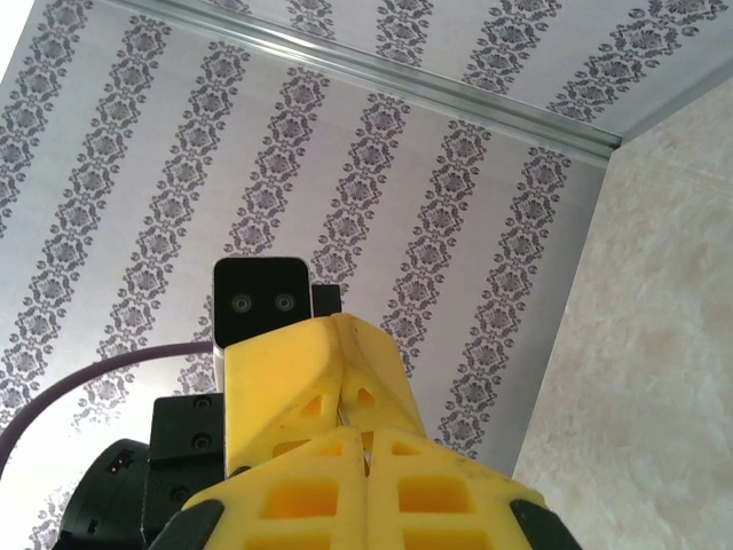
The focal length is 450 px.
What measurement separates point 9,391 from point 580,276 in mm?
874

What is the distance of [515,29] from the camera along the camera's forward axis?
0.53 metres

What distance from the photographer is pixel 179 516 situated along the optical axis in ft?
0.20

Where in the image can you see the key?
[345,418]

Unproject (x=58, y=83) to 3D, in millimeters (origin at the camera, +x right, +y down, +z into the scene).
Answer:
(-497, -318, 719)

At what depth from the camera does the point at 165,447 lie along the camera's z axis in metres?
0.15

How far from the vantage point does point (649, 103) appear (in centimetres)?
58.0

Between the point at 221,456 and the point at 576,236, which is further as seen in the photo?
the point at 576,236

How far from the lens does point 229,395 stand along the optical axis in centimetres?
11.2

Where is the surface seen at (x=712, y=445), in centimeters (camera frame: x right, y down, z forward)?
(24.5, 11.7, 31.5)

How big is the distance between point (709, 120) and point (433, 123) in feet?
1.22

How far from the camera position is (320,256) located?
2.310ft

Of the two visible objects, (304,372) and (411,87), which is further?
(411,87)

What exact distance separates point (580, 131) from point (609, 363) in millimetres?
384

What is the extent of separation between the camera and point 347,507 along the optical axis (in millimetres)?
62

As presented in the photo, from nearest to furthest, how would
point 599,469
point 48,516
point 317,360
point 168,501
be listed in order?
point 317,360
point 168,501
point 599,469
point 48,516

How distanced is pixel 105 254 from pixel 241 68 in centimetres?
36.6

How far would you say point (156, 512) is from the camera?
14.2 cm
